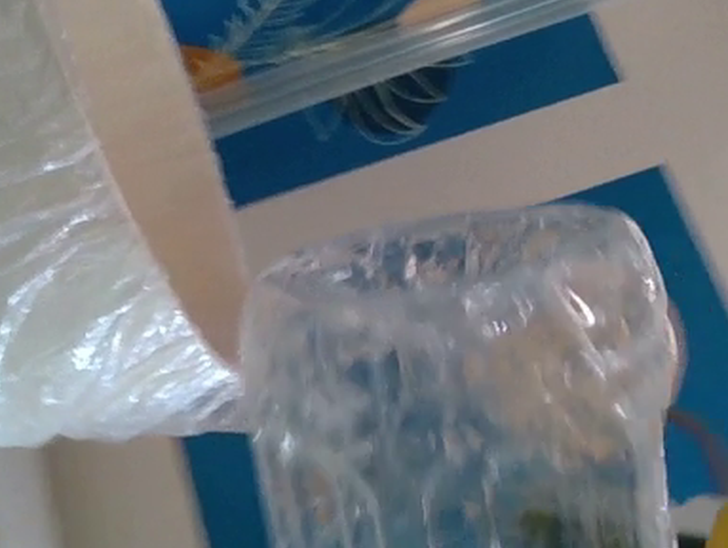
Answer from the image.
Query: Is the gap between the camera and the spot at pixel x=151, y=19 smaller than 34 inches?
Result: yes
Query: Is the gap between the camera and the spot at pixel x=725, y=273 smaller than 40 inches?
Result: yes
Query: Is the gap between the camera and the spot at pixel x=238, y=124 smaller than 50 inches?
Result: yes
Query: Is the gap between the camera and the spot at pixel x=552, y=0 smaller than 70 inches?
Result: yes
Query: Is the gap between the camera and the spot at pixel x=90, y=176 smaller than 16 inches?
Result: yes
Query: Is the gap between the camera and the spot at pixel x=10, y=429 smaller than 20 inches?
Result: yes
